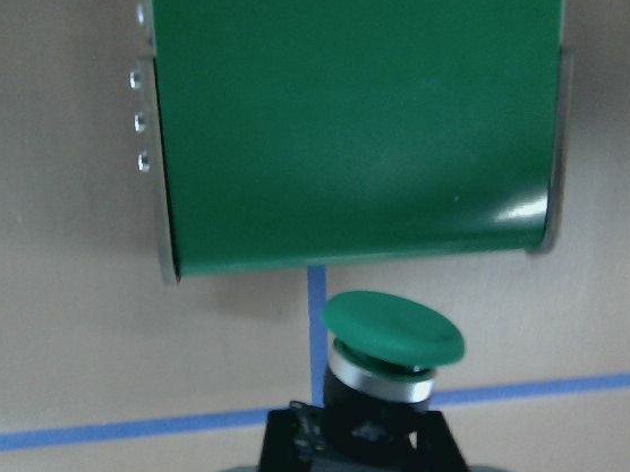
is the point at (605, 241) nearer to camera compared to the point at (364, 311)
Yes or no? no
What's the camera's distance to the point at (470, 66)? about 19.4 cm
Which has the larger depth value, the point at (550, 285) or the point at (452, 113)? the point at (550, 285)
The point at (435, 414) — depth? about 15.0 cm
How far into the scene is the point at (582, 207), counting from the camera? about 29.2 cm
